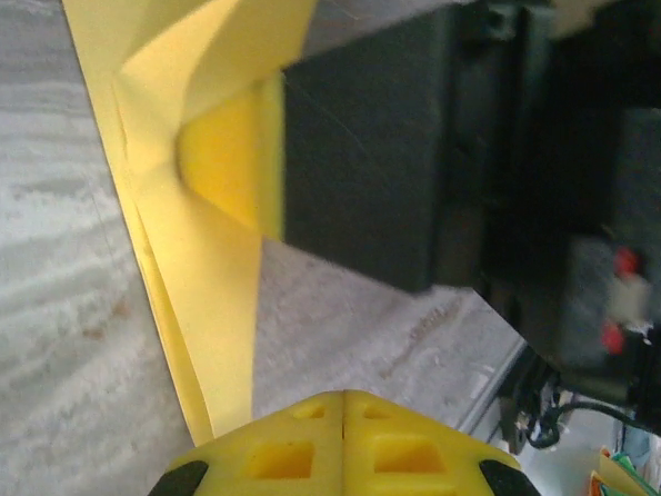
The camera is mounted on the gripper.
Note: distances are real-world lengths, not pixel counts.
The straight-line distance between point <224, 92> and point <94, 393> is 3.4 in.
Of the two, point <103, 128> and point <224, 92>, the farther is point <224, 92>.
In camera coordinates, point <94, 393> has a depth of 4.2 in.
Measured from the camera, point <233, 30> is 4.8 in away.
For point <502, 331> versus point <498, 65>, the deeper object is point <502, 331>.
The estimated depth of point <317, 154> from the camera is 3.5 in.
